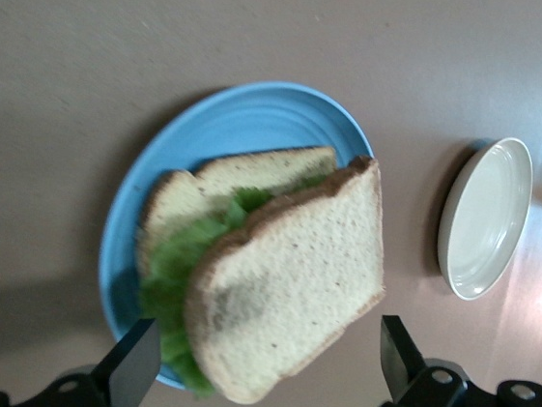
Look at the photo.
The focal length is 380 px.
Input: I want to know how far the sandwich is from the camera. (Unit: cm) Digits only.
Output: 20.1
Input: need width of the slice at <278, 288>
(Unit: cm) Digits only.
Output: 14.8
Input: How long would a straight line from the blue plate at <266, 116> to the slice at <278, 288> be (cm)? Digits only.
Output: 10.3
Input: camera to the blue plate distance pls
(Unit: cm) Digits only.
Output: 23.2
